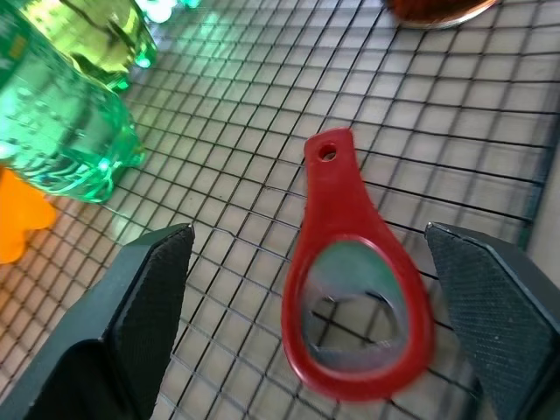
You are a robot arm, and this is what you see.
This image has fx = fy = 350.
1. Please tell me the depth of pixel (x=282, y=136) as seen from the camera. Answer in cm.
21.3
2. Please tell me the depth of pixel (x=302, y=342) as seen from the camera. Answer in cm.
13.7
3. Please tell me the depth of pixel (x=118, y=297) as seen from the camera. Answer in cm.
6.3
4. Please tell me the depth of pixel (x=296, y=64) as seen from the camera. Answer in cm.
23.7
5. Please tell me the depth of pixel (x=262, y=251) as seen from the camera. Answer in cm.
18.2
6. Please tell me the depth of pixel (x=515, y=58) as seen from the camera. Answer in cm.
17.3
